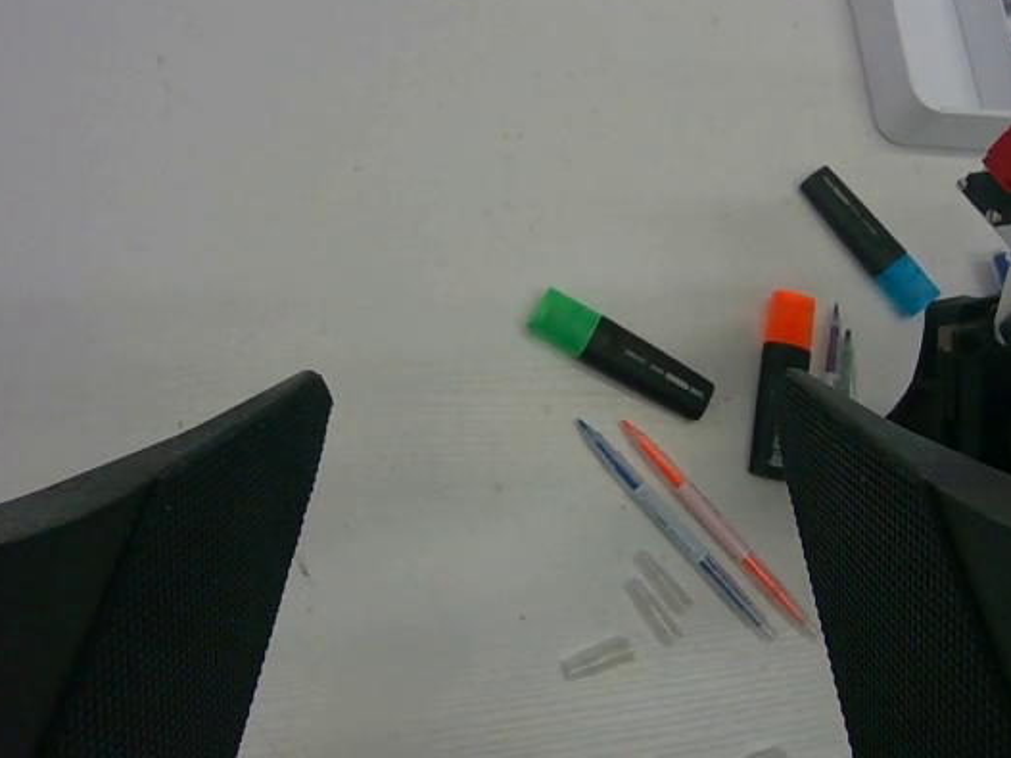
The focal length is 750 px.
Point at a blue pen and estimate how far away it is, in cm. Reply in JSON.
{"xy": [651, 503], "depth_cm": 38.1}
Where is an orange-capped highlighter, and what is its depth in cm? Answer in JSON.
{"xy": [791, 311], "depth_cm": 42.1}
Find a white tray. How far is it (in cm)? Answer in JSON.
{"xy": [944, 81], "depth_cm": 51.7}
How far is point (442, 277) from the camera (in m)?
0.402
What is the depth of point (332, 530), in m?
0.353
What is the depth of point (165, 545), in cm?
9.4
